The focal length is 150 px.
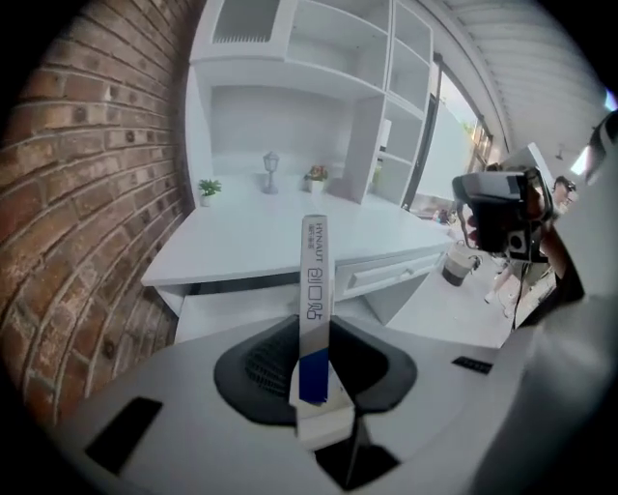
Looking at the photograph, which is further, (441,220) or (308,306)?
(441,220)

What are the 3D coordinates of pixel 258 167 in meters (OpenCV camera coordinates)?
(-0.279, -0.413, 0.685)

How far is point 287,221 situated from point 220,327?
0.339 meters

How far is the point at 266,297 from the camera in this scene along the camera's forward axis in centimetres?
36.5

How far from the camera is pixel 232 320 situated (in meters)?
0.332

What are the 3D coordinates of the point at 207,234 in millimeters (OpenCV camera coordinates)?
(-262, -30, 319)

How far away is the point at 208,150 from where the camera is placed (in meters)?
0.477

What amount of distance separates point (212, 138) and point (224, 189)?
27.0 centimetres

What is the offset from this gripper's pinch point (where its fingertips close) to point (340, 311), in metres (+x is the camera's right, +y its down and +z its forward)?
(0.197, 0.412, 0.860)

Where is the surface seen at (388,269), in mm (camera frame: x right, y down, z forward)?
(224, 67, 392)

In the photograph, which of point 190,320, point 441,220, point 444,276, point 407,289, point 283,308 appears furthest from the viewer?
point 441,220

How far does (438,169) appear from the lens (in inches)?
56.23

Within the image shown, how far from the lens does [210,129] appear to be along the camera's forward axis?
49.1 cm

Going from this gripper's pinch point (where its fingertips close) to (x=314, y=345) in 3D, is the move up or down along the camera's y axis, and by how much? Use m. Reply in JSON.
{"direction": "down", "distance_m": 0.020}

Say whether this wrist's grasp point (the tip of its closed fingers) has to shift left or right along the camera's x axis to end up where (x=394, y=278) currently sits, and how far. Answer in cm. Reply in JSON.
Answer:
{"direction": "right", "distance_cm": 27.5}

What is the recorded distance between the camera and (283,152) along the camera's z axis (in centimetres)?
68.4

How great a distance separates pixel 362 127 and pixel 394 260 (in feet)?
2.055

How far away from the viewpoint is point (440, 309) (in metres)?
0.958

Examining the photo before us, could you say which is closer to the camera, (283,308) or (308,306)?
(308,306)

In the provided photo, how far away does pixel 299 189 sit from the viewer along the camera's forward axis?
74.6cm

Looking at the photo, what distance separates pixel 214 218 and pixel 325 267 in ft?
1.396

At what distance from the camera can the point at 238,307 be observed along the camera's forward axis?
0.354m

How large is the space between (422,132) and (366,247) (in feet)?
2.389

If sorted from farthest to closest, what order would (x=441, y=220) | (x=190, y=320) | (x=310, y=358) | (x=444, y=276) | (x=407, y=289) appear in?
(x=441, y=220) → (x=444, y=276) → (x=407, y=289) → (x=190, y=320) → (x=310, y=358)

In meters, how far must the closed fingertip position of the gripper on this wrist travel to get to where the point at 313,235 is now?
0.062

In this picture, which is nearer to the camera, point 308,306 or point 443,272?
point 308,306

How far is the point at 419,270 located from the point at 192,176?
35.08 inches
